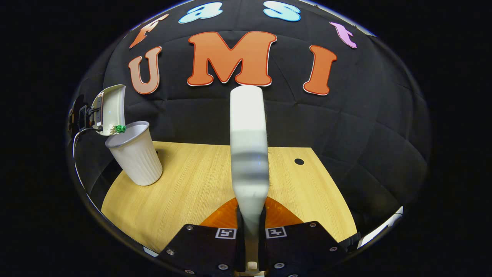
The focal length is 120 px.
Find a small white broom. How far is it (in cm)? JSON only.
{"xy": [248, 146], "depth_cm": 10.6}
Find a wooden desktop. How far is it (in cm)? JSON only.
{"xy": [192, 184], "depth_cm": 36.5}
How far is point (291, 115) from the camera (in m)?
0.522
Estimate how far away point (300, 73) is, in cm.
41.5
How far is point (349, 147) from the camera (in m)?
0.513
